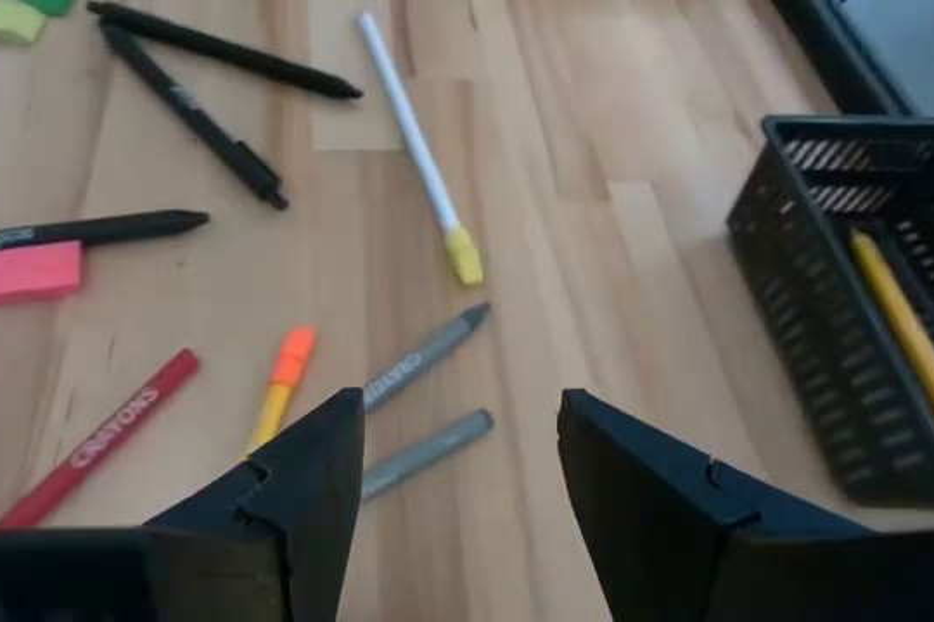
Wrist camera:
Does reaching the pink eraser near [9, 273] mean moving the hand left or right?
I'm going with left.
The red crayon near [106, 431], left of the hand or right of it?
Left, as far as I can tell.
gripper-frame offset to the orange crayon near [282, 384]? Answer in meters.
The gripper should go 0.06 meters to the left, 0.04 meters down and 0.08 meters forward.
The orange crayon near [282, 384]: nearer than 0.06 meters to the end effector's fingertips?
No
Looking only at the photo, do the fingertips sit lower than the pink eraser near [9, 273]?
Yes.
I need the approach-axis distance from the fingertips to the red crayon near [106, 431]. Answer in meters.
I'd say 0.06 meters.
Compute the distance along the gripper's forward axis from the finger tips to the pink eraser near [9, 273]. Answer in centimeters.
Approximately 10 centimeters.
